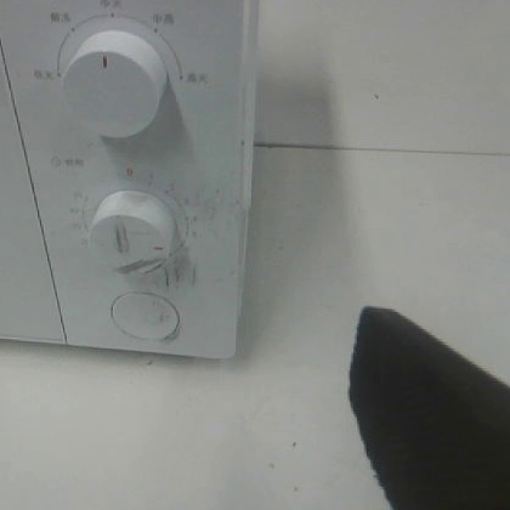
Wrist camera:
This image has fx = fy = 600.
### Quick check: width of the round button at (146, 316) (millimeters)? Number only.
34

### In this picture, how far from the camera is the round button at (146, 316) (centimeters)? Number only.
31.0

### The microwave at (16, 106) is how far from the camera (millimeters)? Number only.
249

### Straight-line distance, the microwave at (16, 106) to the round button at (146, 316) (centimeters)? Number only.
12.7

